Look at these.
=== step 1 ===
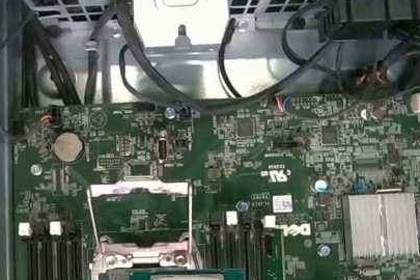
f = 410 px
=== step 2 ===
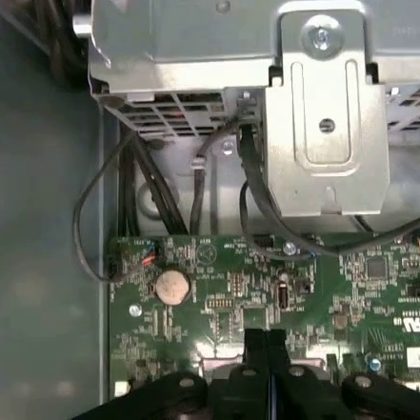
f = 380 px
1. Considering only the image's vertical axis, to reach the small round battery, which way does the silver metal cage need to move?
down
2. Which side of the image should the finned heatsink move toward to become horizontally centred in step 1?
left
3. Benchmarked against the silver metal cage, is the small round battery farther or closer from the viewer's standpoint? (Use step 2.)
farther
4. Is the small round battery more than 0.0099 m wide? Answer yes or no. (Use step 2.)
yes
